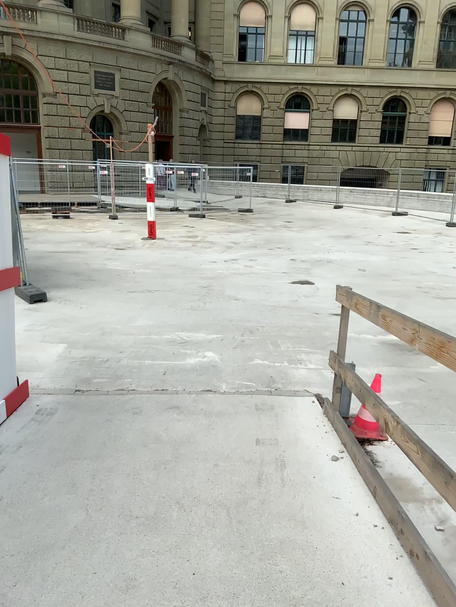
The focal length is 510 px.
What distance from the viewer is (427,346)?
2.35 metres

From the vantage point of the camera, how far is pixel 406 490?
131 inches

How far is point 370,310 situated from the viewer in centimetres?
299

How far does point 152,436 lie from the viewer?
140 inches

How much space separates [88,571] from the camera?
2189mm

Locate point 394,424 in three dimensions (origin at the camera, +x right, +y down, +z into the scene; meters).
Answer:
(0.83, 0.62, 2.54)

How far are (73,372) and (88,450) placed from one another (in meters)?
1.65

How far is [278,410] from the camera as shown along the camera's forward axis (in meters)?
4.05

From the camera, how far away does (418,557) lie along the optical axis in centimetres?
218

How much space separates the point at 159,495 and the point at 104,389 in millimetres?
1831

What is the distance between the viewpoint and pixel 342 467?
3.16m

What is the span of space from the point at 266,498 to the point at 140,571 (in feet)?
2.77

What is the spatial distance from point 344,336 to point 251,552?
1814 mm

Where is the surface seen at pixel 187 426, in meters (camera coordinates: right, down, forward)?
(-0.30, 0.92, 3.71)

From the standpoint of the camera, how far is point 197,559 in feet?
7.47

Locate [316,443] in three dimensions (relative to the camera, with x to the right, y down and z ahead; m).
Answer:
(0.60, 0.98, 3.49)

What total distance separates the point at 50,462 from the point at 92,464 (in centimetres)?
27
